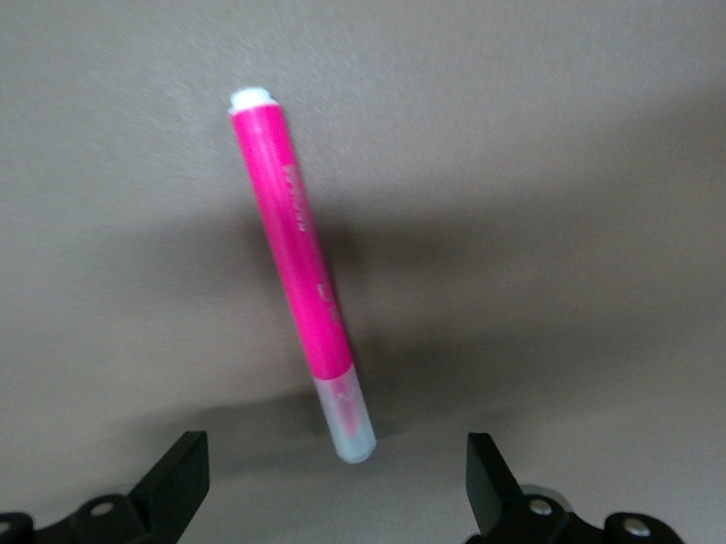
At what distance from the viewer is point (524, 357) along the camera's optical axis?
0.168 metres

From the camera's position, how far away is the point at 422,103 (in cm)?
14.1

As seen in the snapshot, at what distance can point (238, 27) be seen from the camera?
0.130 metres

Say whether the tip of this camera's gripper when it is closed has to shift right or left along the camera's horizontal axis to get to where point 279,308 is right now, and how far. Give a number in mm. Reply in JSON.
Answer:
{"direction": "left", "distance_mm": 20}

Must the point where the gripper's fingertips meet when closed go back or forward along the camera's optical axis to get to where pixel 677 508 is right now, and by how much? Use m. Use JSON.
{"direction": "forward", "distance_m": 0.033}

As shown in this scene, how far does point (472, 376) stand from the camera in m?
0.167

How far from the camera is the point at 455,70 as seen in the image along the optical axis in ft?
0.459

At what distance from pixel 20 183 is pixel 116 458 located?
0.327 feet

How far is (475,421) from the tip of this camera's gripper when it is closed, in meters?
0.054

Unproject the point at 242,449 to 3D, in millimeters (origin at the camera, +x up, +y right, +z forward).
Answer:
(-64, -46, 163)

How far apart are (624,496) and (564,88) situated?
173 mm

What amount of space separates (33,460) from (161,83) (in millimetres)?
139

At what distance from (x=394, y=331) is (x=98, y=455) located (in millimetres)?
117

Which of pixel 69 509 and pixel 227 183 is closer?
pixel 227 183

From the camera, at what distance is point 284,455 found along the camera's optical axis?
16.6 cm

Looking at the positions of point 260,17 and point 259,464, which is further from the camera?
point 259,464

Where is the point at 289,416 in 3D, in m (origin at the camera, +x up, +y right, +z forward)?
(-0.052, -0.028, 0.162)

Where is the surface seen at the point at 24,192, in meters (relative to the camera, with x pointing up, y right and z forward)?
(0.026, -0.105, 0.134)

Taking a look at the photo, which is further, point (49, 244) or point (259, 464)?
point (259, 464)

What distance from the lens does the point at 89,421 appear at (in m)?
0.155

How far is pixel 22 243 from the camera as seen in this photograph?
0.138 meters

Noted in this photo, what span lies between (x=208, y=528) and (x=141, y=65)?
0.167 meters

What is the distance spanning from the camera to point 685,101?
151mm

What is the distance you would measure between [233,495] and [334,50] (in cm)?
16.3

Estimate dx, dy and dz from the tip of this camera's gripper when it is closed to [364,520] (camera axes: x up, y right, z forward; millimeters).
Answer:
(-37, 10, 14)
